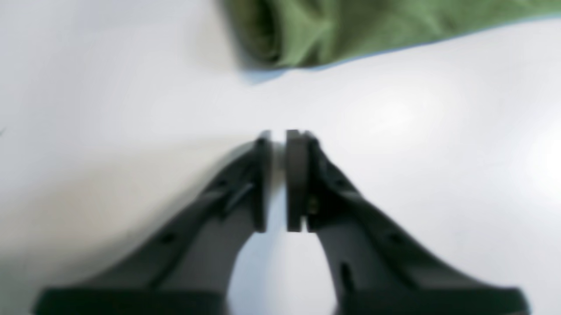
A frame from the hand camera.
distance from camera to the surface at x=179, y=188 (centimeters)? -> Somewhere near 12.6 cm.
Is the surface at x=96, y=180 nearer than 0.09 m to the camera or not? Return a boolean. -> False
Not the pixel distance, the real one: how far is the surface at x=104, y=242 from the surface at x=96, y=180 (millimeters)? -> About 33 mm, straight-line.
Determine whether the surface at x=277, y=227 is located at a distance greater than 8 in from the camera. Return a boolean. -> False
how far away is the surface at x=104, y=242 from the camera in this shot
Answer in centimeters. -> Estimated at 12.3 cm.
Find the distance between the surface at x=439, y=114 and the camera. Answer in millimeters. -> 137 mm or so.
